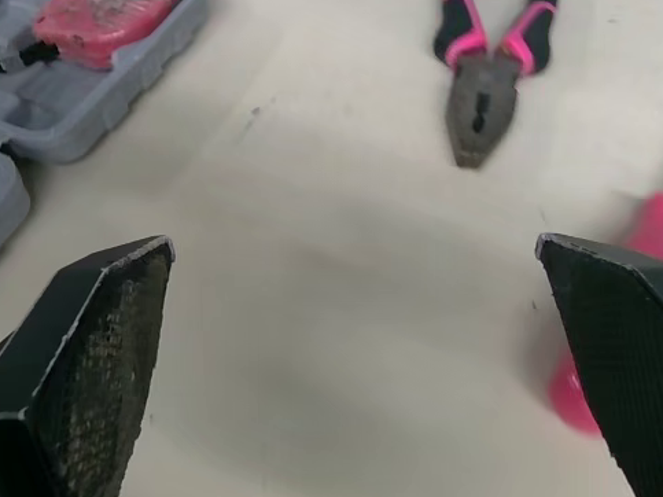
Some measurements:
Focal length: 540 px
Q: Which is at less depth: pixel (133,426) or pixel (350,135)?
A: Pixel (133,426).
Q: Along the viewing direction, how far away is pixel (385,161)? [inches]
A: About 8.0 inches.
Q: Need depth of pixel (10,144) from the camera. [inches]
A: About 7.5 inches.
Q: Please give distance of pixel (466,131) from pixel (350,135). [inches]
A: About 1.7 inches.
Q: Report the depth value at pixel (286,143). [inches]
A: About 8.2 inches.
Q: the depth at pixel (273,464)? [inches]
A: About 5.6 inches.
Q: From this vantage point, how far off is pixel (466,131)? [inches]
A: About 8.0 inches.
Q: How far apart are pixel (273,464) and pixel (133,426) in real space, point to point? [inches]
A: About 2.9 inches.
